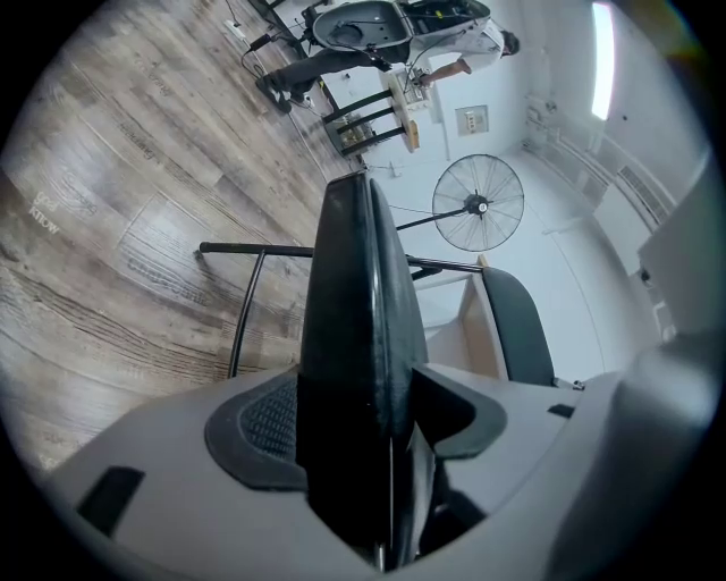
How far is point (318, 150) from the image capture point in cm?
109.8

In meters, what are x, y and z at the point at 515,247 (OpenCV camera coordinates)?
(1.770, -0.448, 1.545)

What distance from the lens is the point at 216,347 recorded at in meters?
0.323

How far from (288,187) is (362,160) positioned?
8.135ft

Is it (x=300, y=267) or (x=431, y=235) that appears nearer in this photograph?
(x=300, y=267)

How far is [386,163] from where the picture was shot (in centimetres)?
257.2

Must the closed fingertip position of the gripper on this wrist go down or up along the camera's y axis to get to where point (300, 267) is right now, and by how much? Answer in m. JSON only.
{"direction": "up", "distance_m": 0.136}

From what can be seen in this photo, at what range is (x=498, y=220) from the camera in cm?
114.9

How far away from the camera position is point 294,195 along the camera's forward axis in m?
0.739

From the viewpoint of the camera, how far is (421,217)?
7.544 feet

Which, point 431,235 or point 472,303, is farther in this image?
point 431,235

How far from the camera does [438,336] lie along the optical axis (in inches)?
58.99

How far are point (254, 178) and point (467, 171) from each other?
4.497ft

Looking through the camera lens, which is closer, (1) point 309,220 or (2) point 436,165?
(1) point 309,220

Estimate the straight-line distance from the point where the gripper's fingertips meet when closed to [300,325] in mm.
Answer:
568

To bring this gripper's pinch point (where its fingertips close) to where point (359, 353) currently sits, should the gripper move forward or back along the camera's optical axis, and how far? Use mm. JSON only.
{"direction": "back", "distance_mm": 32}

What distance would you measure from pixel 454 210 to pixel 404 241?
1005 millimetres

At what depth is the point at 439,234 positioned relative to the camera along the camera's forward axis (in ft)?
6.680

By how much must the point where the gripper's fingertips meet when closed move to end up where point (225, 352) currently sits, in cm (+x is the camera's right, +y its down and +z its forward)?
(-34.1, 10.7, 23.0)

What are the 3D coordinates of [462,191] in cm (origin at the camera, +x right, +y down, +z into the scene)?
(78.8, -74.8, 112.0)

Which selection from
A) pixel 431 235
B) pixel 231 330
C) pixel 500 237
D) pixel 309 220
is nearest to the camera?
pixel 231 330

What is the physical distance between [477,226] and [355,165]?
1926 mm

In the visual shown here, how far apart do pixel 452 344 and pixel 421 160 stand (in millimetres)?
2932

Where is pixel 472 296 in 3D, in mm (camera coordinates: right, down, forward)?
(663, 59, 914)

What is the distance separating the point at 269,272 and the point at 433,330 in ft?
4.906

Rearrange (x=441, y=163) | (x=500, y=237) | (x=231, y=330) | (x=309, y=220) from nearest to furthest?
(x=231, y=330) → (x=309, y=220) → (x=500, y=237) → (x=441, y=163)

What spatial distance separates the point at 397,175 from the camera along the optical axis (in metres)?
2.739
